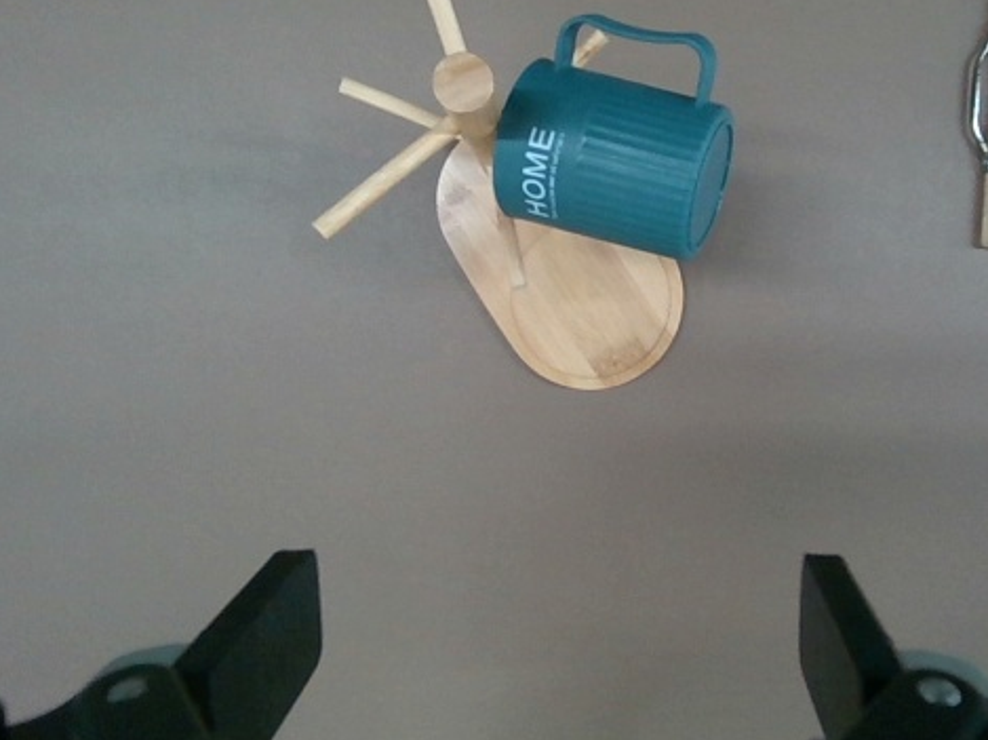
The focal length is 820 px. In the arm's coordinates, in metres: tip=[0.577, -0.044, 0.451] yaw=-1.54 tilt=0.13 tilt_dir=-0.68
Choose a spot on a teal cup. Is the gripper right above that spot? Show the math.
Teal cup: pixel (601, 157)
Going straight down, the gripper lands at: (550, 381)
Offset right in the image ≈ 0.024 m
Offset up in the image ≈ 0.124 m
Image right, in the arm's axes = (cos(yaw), sin(yaw)) = (cos(-1.54), sin(-1.54)) = (0.031, -1.000)
Image up, in the arm's axes = (-sin(yaw), cos(yaw)) = (1.000, 0.031)
Move = offset right × image right + offset up × image up = 0.024 × (0.031, -1.000) + 0.124 × (1.000, 0.031) = (0.125, -0.020) m
New position = tip + move = (0.577, -0.044) + (0.125, -0.020) = (0.702, -0.064) m
Length of the move = √(0.125² + (-0.020)²) = 0.127 m
Lined up (within 0.02 m)? 0.127 ≥ 0.02, so no
